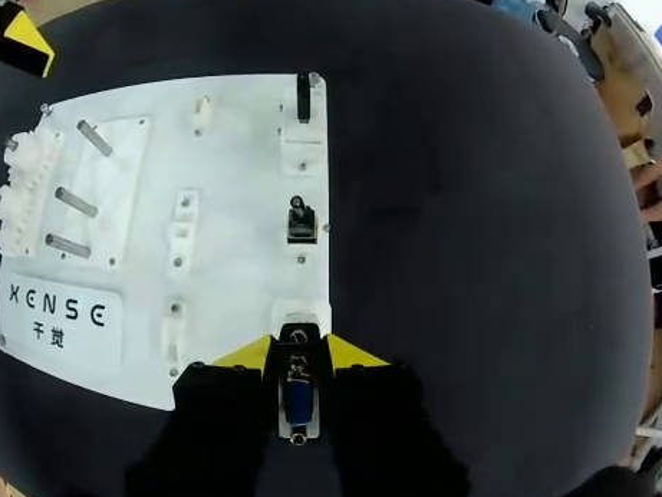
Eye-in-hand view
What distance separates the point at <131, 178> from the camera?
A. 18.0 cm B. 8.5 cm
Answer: A.
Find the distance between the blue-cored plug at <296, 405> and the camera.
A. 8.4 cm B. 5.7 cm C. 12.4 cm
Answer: A.
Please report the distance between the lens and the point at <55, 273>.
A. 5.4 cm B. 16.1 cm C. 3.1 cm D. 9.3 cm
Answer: B.
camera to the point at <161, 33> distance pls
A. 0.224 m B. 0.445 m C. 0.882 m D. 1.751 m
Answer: A.
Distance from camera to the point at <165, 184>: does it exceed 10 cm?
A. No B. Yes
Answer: B.
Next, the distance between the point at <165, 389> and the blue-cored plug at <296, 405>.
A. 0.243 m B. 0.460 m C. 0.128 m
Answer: C.
